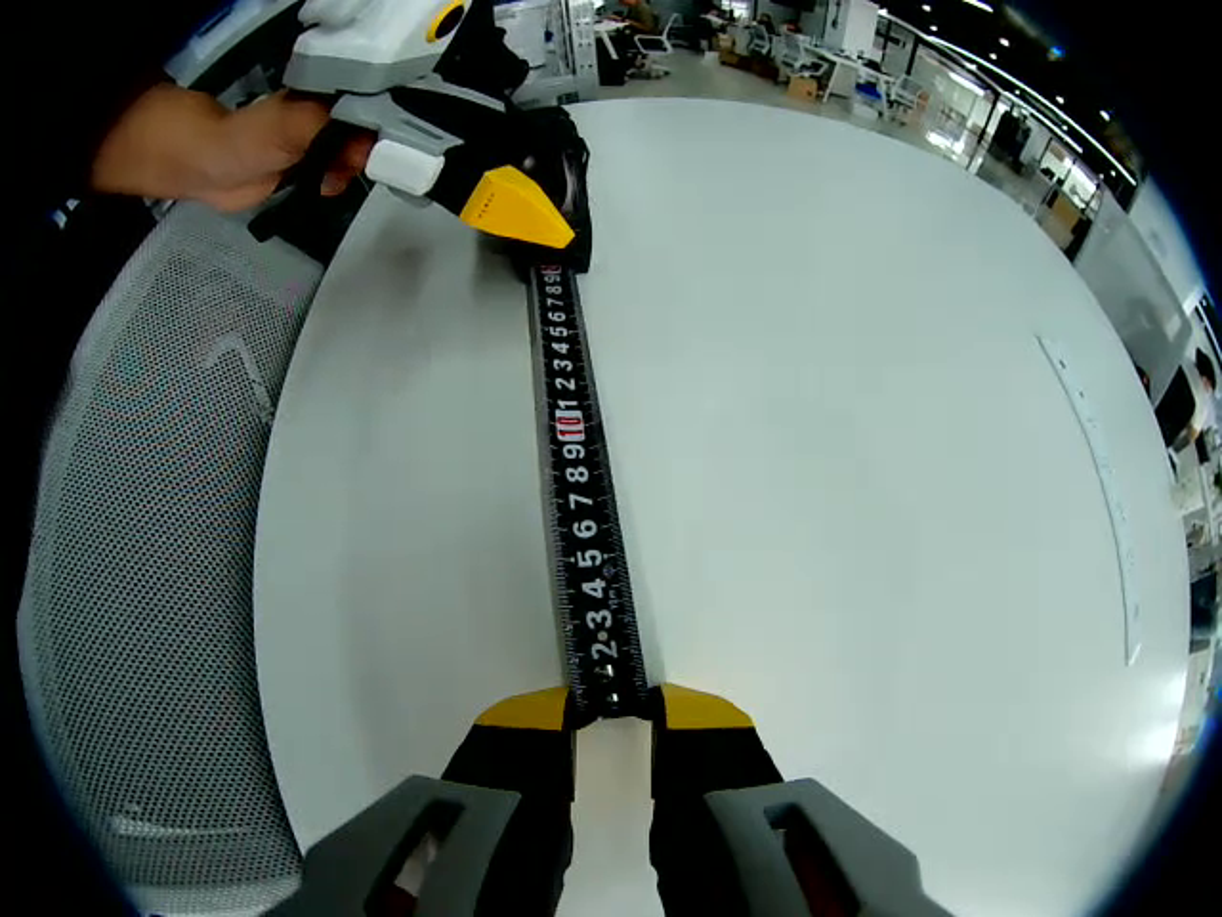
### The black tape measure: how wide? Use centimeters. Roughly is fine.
2 cm.

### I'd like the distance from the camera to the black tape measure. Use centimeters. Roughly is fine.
12 cm.

